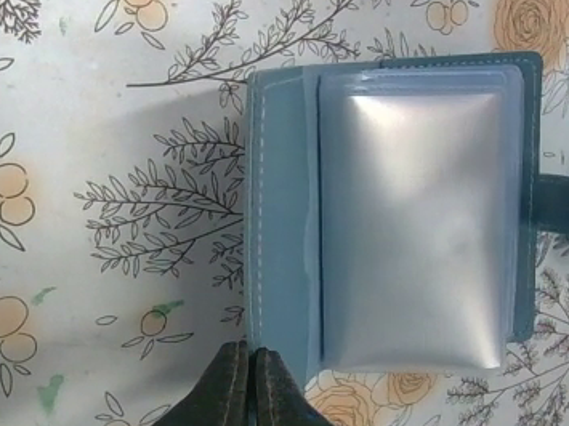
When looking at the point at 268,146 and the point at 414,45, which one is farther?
the point at 414,45

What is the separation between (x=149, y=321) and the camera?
0.612 ft

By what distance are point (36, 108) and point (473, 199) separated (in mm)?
127

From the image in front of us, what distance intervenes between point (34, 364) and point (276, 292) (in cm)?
7.6

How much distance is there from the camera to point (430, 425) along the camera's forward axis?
0.850 feet

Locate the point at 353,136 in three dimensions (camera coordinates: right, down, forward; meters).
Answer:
(0.019, -0.021, 0.183)

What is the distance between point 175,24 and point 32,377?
106mm

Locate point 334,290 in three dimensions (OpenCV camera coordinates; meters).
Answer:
(0.015, 0.023, 0.186)

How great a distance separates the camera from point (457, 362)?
190 mm

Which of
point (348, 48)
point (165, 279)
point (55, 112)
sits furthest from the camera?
point (348, 48)

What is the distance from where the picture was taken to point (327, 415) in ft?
0.752

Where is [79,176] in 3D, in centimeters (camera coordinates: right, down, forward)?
(-5.6, -1.0, 17.0)

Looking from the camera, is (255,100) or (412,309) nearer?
(255,100)

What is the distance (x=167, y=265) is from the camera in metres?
0.187

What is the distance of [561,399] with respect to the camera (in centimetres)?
30.5

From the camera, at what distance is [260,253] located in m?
0.138

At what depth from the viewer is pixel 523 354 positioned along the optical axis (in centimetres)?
28.3

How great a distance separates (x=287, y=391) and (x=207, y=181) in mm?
94

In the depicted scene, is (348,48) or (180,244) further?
(348,48)

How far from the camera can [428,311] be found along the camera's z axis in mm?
191

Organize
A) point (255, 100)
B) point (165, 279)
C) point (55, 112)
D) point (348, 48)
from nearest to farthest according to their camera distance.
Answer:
point (255, 100)
point (55, 112)
point (165, 279)
point (348, 48)

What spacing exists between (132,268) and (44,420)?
0.051m
